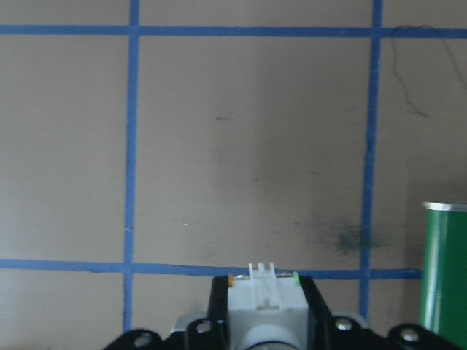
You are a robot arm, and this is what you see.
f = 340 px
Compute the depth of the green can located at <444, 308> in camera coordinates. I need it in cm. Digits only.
27.4

